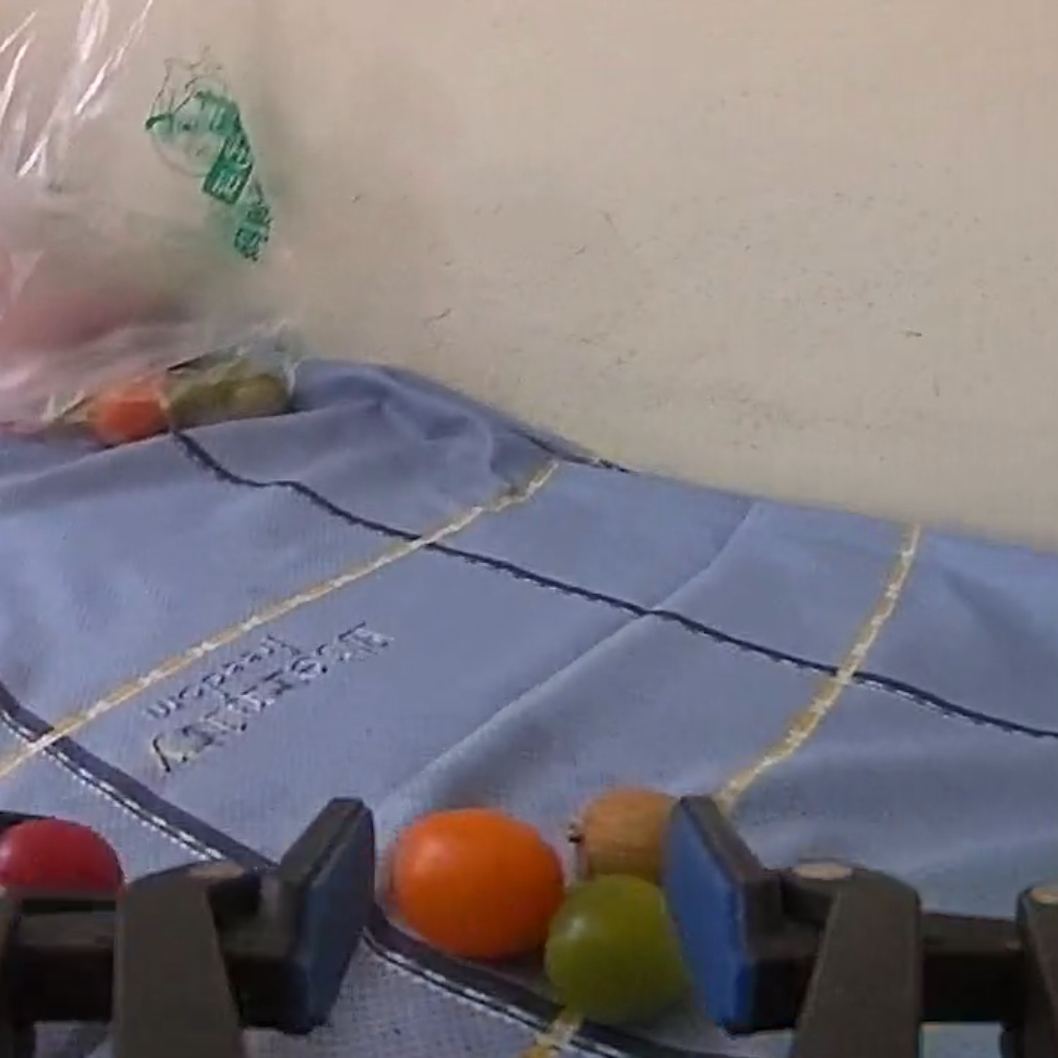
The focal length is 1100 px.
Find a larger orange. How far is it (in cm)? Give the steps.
Location: (478, 877)
Edges: (477, 810), (477, 958)
Size in pixels = 958 - 810 = 148 px
Physical size ≈ 2.8 cm
Depth = focal length · physical size / size in pixels = 1100 · 2.8 / 148 = 20.8 cm
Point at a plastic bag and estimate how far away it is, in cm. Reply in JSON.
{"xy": [37, 228], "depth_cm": 40.1}
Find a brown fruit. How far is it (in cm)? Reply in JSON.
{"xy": [616, 838], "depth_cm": 20.6}
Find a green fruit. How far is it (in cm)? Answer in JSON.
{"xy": [616, 970], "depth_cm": 18.2}
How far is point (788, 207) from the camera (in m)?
0.37
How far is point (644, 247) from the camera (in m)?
0.41
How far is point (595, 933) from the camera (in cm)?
18.4
